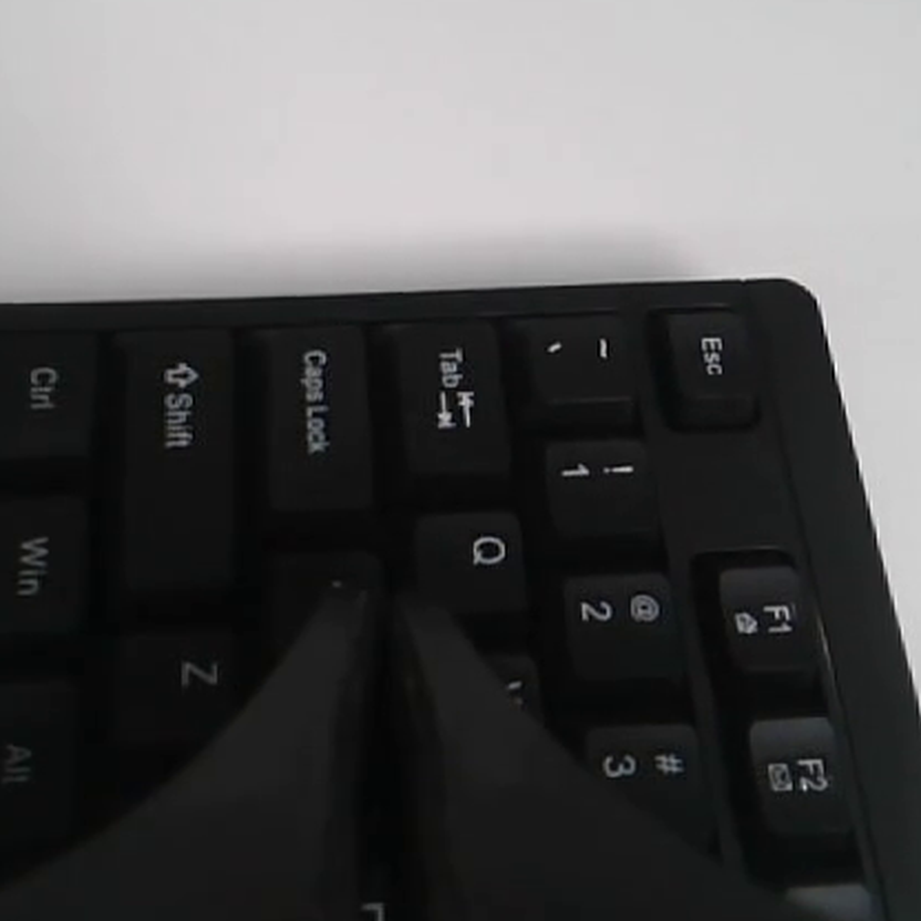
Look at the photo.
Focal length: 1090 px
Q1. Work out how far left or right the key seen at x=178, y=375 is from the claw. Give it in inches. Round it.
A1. Best guess: 1 in left.

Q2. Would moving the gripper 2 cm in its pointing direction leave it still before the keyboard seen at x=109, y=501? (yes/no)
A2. Yes.

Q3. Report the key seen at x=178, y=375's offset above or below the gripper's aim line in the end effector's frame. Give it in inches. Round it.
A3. The gripper should go 1 in up.

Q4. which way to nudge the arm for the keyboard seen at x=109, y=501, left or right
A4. From what I can see, left.

